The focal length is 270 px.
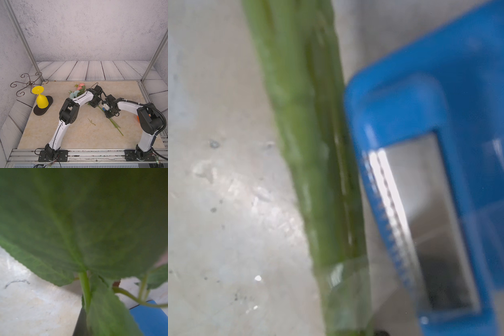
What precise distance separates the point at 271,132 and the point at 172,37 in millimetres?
36

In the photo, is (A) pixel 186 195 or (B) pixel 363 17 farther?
(A) pixel 186 195

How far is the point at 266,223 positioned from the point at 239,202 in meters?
0.011

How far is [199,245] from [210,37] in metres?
0.064

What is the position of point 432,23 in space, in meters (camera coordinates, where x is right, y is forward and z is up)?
(0.024, 0.066, 0.033)

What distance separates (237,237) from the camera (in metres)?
0.095

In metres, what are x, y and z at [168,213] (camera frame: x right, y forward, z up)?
(-0.057, 0.099, -0.015)

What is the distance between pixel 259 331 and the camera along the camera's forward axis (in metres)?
0.104

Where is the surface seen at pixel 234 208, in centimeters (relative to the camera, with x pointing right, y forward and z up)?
(-3.3, 9.2, -1.3)

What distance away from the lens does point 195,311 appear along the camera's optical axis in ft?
0.355

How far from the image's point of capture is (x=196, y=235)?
0.099 meters

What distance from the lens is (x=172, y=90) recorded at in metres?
0.087

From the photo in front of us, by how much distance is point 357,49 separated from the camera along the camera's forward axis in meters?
0.071

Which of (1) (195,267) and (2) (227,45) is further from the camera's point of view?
(1) (195,267)

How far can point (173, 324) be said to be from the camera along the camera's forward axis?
4.44 inches

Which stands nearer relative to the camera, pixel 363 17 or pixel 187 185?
pixel 363 17

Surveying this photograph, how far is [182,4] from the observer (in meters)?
0.080

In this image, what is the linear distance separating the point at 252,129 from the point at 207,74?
0.062 ft

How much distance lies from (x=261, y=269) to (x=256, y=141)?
4.2 cm

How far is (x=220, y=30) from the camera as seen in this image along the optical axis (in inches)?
3.11

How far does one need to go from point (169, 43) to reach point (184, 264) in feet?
0.228
